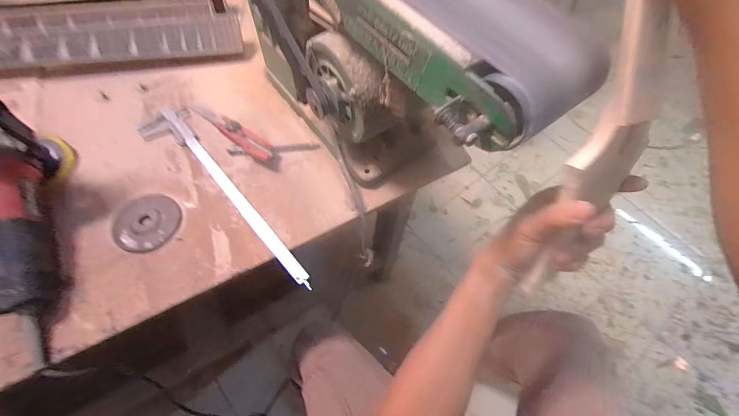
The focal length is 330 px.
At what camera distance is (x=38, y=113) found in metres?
0.570

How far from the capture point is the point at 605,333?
114.5 cm

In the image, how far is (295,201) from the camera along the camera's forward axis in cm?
50.8

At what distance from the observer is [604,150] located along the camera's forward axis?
0.901 feet

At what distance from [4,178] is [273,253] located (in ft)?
1.229

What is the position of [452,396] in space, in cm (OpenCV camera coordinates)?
(8.8, 20.0, 35.5)

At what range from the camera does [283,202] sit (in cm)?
50.6

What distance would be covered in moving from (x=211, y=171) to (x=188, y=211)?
7.0 centimetres

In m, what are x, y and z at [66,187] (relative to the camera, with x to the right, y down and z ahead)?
(-0.440, -0.029, 0.485)

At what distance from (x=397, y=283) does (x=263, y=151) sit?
81.1cm

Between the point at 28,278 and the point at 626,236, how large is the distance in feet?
5.205

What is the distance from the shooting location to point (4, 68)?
611mm

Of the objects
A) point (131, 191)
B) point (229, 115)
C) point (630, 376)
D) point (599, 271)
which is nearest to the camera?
point (131, 191)

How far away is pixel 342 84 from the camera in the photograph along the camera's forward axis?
1.346ft

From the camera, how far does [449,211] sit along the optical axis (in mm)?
1339

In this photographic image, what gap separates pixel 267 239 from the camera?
46.3 centimetres

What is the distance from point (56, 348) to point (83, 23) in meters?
0.556

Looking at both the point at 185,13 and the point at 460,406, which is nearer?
the point at 460,406

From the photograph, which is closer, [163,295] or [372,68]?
[372,68]

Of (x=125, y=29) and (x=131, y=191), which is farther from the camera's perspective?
(x=125, y=29)

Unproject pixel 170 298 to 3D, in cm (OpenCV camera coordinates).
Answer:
(-25.3, 11.5, 42.6)

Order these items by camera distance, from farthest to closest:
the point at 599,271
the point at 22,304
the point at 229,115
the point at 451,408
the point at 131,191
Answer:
the point at 599,271 > the point at 229,115 > the point at 131,191 > the point at 22,304 > the point at 451,408

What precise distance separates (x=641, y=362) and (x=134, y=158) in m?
1.466
